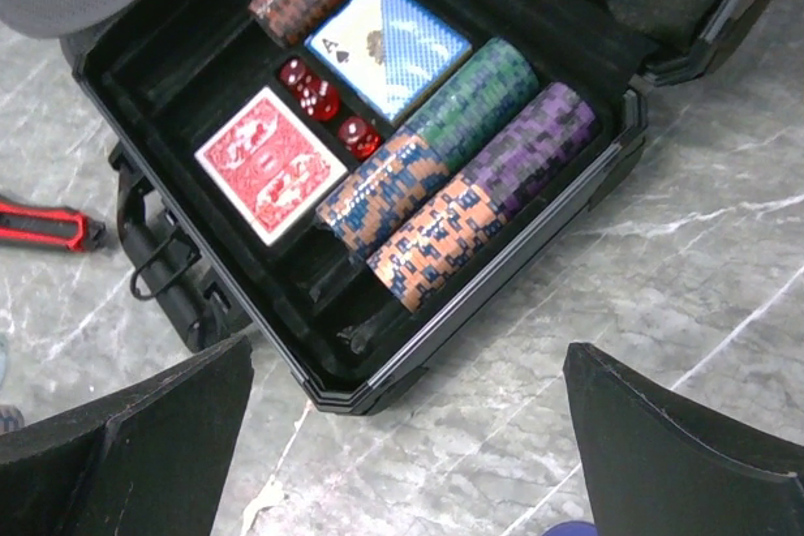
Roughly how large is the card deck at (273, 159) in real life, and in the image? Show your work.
Actual size: about 6.5 cm
Opposite edges: (230, 201), (307, 128)
Apparent size = sqrt((307 - 230)^2 + (201 - 128)^2) = 106 px
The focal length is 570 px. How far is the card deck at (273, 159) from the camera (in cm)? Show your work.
Distance from the camera = focal length * actual size / apparent size = 570 * 6.5 / 106 = 35.0 cm
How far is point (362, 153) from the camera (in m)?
0.338
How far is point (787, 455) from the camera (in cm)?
7.6
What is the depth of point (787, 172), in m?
0.287
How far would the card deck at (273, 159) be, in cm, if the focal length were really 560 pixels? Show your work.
Distance from the camera = focal length * actual size / apparent size = 560 * 6.5 / 106 = 34.3 cm
